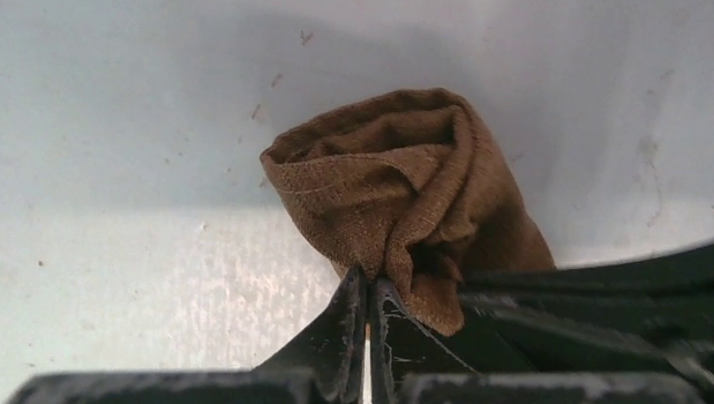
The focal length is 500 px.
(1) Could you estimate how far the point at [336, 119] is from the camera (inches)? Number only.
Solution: 6.1
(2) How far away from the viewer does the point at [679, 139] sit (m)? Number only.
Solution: 0.201
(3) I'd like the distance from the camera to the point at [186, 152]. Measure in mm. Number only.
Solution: 153
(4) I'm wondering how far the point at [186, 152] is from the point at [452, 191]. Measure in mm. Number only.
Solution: 81
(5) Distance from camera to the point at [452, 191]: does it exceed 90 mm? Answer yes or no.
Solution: yes
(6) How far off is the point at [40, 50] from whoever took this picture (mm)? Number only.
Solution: 135
